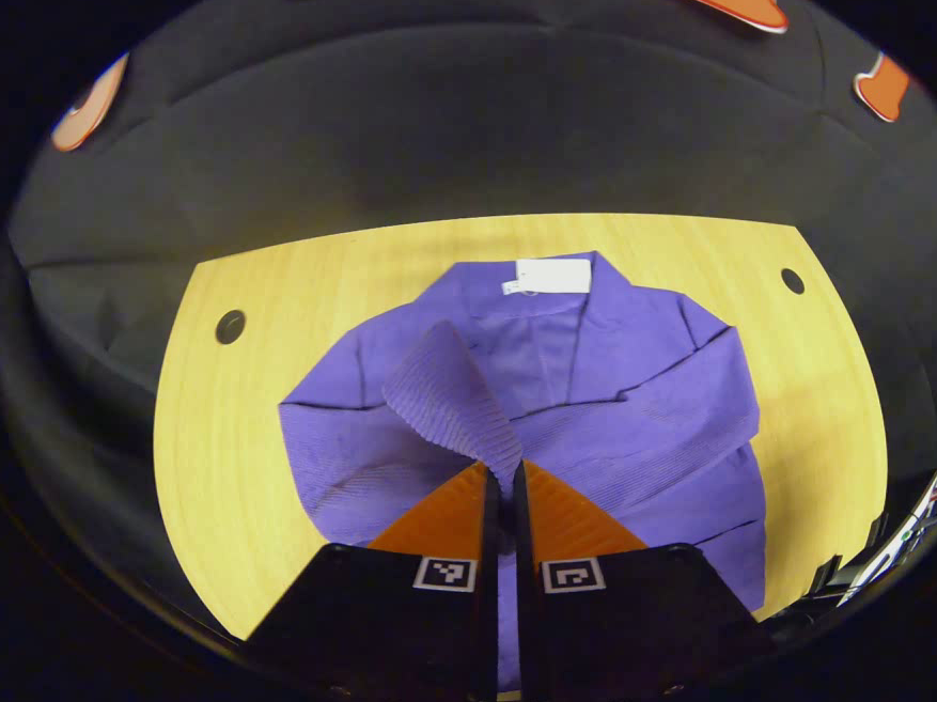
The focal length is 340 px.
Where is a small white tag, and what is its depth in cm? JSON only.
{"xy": [544, 275], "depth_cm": 39.4}
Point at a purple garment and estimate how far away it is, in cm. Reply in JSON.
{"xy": [592, 384], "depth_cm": 33.1}
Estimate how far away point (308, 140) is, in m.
0.24
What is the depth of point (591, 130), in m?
0.28
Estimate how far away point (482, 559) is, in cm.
7.1
